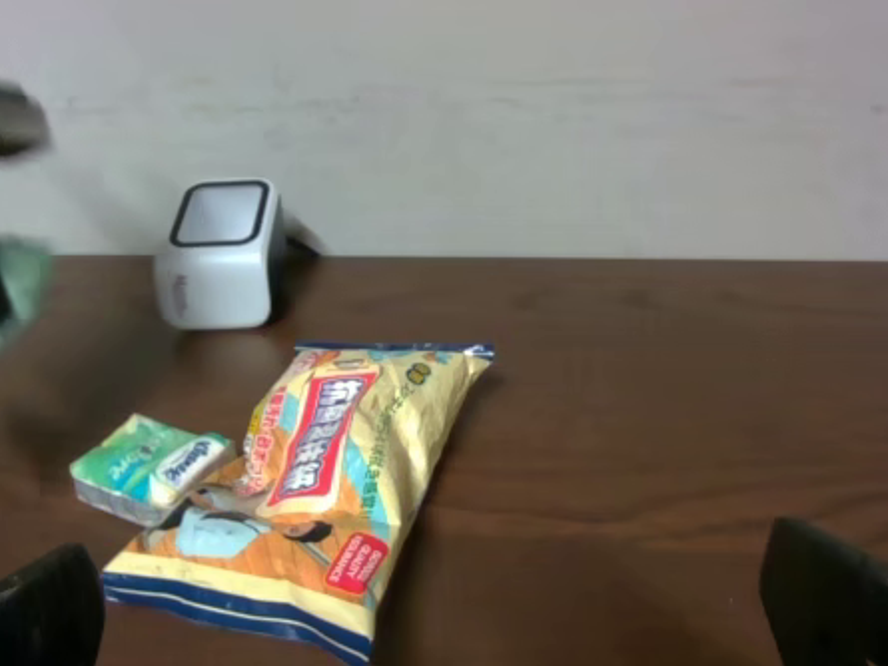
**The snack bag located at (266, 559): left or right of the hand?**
Left!

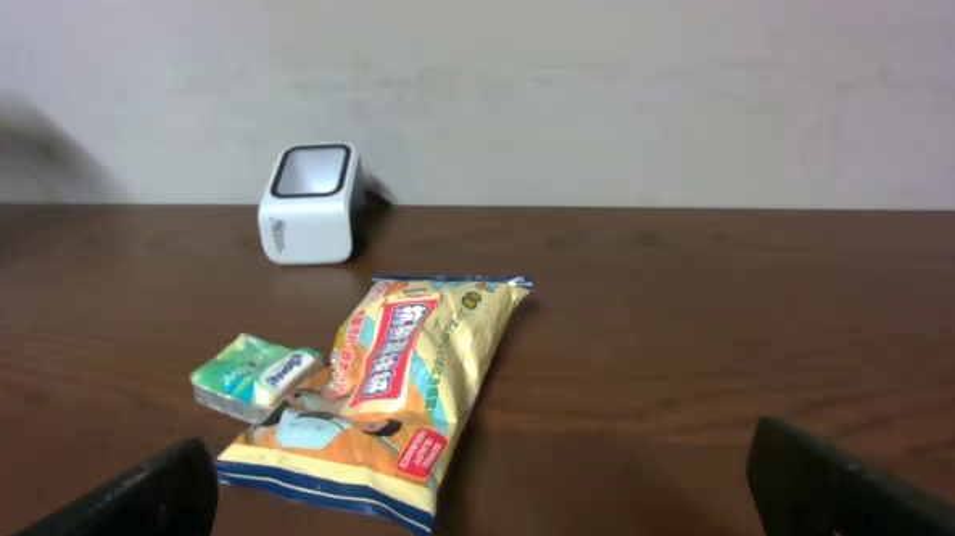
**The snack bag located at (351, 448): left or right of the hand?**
Left!

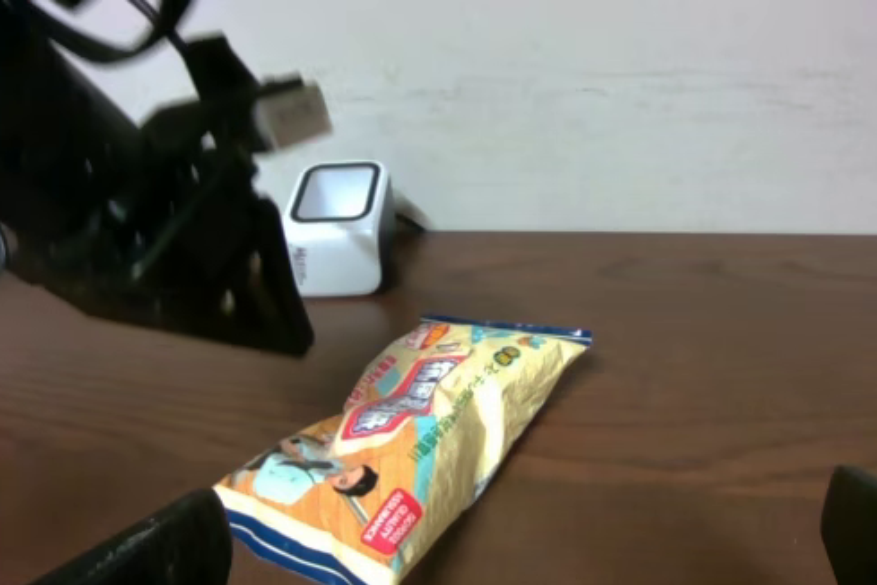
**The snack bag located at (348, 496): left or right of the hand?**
Left!

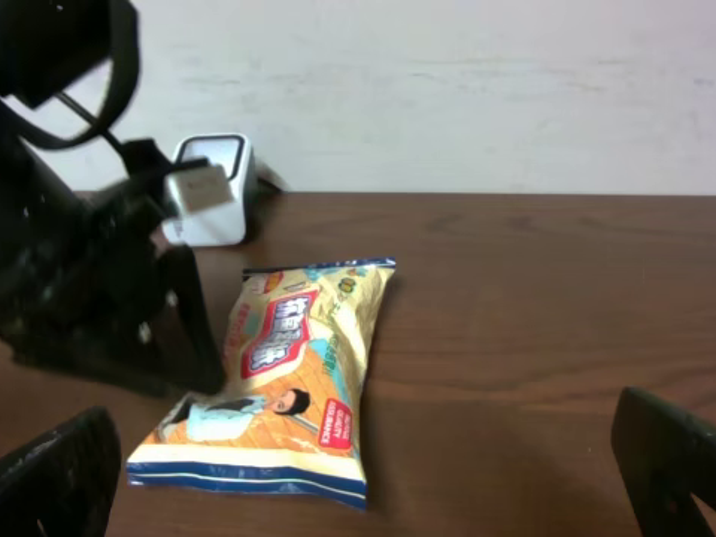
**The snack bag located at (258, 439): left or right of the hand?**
Left!

